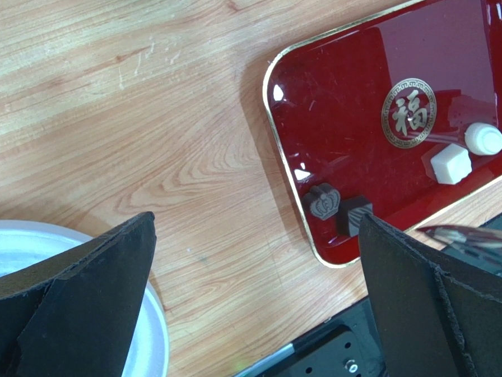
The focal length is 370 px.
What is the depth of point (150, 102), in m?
0.222
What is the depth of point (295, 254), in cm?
28.6
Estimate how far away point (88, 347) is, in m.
0.091
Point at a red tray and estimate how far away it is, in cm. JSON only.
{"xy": [332, 82], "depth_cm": 25.9}
